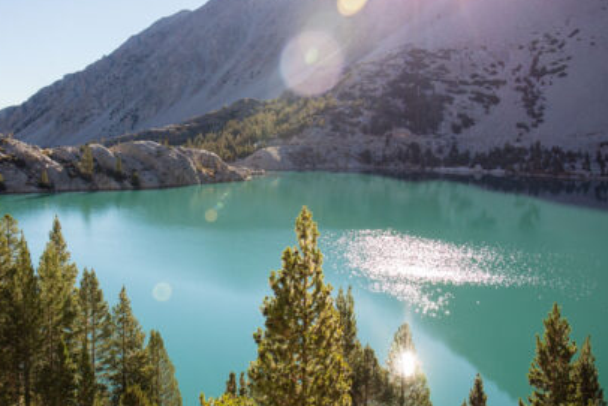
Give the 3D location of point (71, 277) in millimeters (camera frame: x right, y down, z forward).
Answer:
(-17912, 5791, 32348)

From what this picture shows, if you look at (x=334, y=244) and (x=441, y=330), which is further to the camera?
(x=334, y=244)

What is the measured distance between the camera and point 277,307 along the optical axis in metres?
11.1

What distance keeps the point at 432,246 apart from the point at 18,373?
198 ft

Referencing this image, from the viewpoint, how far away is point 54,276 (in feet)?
90.9

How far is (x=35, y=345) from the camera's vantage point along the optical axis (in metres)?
24.9

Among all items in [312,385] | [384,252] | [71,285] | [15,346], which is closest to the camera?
[312,385]

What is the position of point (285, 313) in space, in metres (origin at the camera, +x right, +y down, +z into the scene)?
(-0.52, 2.70, 11.10)

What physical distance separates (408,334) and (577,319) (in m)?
30.1

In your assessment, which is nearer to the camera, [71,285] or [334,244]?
[71,285]

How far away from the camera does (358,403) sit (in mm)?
26047

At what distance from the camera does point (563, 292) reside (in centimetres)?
5580

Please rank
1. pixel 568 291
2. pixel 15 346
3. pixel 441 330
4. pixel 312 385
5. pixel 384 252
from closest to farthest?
pixel 312 385 → pixel 15 346 → pixel 441 330 → pixel 568 291 → pixel 384 252

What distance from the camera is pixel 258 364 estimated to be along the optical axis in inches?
446

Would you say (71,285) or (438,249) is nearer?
(71,285)

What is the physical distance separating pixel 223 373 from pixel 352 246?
40.5 meters

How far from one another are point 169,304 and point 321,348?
1536 inches

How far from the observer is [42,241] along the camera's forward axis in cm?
6497

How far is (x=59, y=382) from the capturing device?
23.5m

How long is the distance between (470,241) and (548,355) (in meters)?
63.5

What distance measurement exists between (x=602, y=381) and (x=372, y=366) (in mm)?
22163

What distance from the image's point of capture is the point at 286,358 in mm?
11237

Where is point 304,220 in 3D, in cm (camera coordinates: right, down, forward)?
(-5, 44, 1137)
